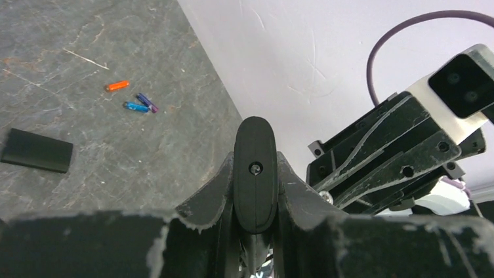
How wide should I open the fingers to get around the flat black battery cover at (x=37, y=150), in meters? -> about 0.038 m
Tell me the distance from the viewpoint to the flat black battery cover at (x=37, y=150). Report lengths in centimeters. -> about 31.4 cm
